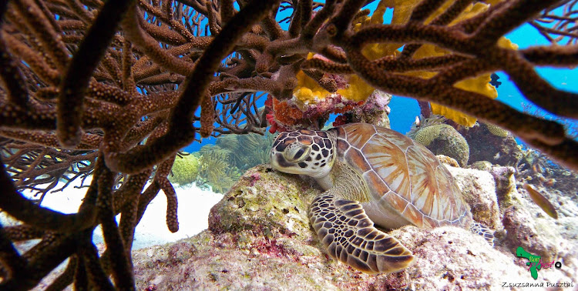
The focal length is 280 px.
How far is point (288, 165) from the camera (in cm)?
66.5
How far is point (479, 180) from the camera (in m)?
0.91
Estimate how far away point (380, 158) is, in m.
0.72
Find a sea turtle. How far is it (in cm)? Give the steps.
Pixel: (372, 191)
Endpoints: (273, 145), (491, 240)
Apparent span = √((491 - 273)² + (240 - 145)²) = 238 px
True span ≈ 60.0 cm
Depth = focal length · true span / apparent span = 280 · 60.0 / 238 = 70.6 cm
